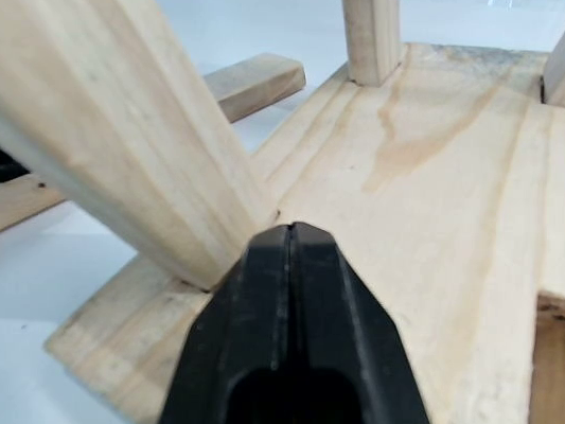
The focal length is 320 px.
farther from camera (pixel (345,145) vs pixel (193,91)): Pixel (345,145)
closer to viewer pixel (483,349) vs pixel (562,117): Pixel (483,349)
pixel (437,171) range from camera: 12.1 cm
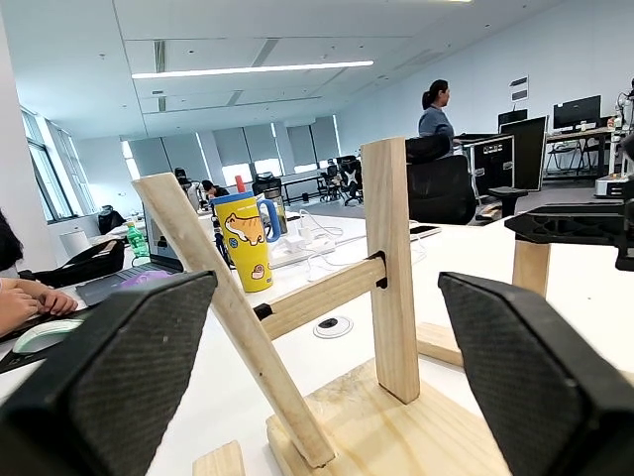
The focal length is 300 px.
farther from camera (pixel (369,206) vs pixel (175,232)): Pixel (369,206)
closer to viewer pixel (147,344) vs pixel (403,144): Pixel (147,344)
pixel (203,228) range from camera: 16.3 cm
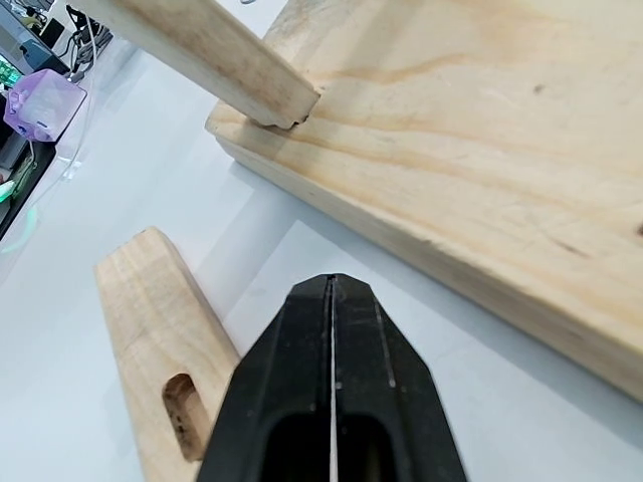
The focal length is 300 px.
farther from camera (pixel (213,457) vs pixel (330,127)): Pixel (330,127)
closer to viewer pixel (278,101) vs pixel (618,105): Pixel (618,105)
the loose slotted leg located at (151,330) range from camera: 12.4 cm
